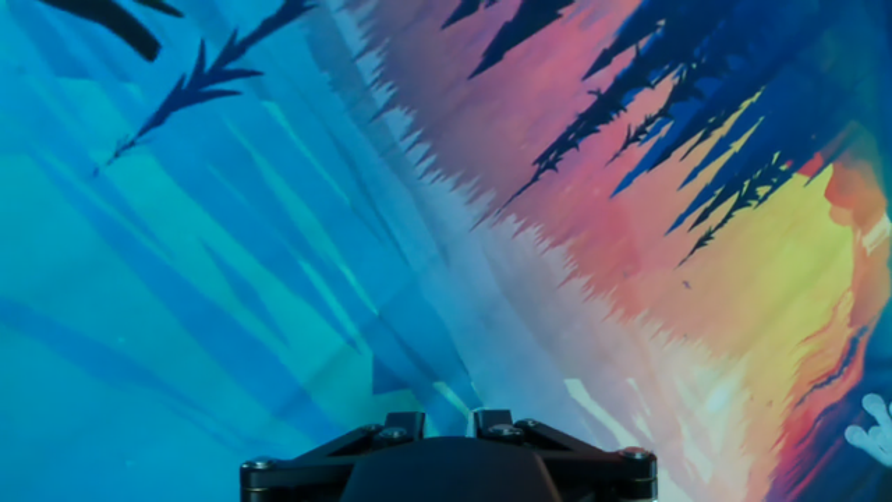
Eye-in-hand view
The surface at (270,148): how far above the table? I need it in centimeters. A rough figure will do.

Its height is 0 centimetres.

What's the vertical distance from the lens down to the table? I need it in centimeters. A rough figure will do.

The camera is at 21 centimetres.

